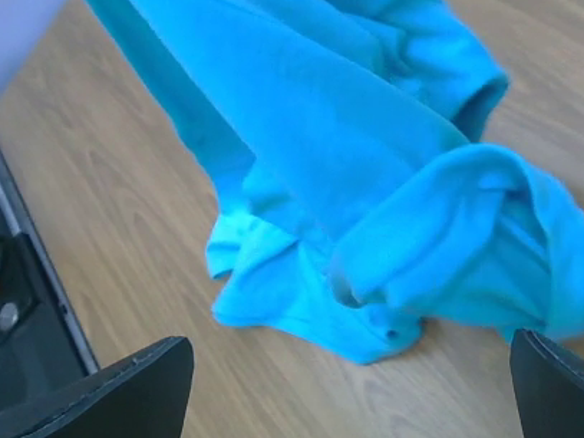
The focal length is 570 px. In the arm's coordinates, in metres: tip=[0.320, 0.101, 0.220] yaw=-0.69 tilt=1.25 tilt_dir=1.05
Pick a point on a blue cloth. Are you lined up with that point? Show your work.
Blue cloth: pixel (320, 81)
Going straight down, the gripper lands at: (530, 410)
Error right in the picture: about -0.003 m
Error up in the picture: about 0.076 m
Picture right, in the arm's axes = (cos(yaw), sin(yaw)) = (cos(-0.69), sin(-0.69)) = (0.771, -0.637)
Picture up, in the arm's axes = (-sin(yaw), cos(yaw)) = (0.637, 0.771)
Move = error right * picture right + error up * picture up = -0.003 * (0.771, -0.637) + 0.076 * (0.637, 0.771) = (0.046, 0.061) m
Goal = tip + move = (0.320, 0.101) + (0.046, 0.061) = (0.366, 0.162) m
Distance to move = sqrt(0.046^2 + 0.061^2) = 0.076 m
Lined up (within 0.02 m)? 0.076 >= 0.02, so no
